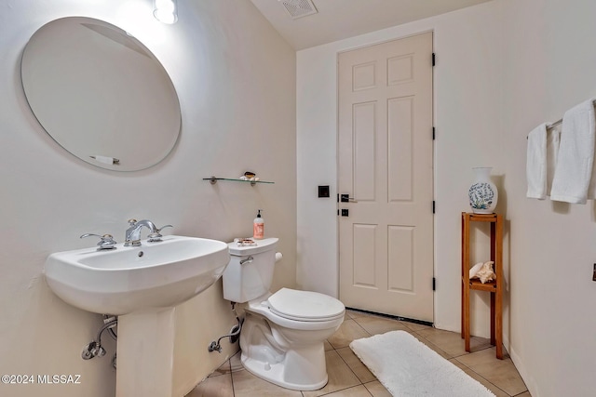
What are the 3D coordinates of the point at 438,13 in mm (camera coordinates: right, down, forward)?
(1097, -1450, 2109)

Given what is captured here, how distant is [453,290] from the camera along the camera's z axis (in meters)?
2.08

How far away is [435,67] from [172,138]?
2036 mm

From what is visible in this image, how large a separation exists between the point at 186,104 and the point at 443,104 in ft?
6.18

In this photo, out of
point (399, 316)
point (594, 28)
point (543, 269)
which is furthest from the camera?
point (399, 316)

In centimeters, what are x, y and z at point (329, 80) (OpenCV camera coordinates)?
(29, -111, 254)

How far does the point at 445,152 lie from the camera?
6.93ft

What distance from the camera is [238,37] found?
1.85 m

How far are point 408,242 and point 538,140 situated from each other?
1.19 meters

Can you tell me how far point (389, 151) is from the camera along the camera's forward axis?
7.57 ft

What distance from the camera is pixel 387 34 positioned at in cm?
230

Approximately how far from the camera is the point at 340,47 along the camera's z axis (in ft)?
8.17

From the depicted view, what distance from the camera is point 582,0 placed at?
100 centimetres

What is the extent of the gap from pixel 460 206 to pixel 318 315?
1422 millimetres

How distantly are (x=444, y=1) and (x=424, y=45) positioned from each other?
30cm

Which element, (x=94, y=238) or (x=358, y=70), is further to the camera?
(x=358, y=70)

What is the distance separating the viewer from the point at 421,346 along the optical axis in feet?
6.04

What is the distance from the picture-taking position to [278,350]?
162cm

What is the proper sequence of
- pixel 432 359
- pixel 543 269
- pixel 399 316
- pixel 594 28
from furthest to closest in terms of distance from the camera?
1. pixel 399 316
2. pixel 432 359
3. pixel 543 269
4. pixel 594 28

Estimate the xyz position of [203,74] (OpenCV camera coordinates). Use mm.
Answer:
(-541, -709, 1544)

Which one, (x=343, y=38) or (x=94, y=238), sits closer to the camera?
(x=94, y=238)

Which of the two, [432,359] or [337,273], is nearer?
[432,359]

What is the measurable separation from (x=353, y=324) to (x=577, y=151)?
6.01 ft
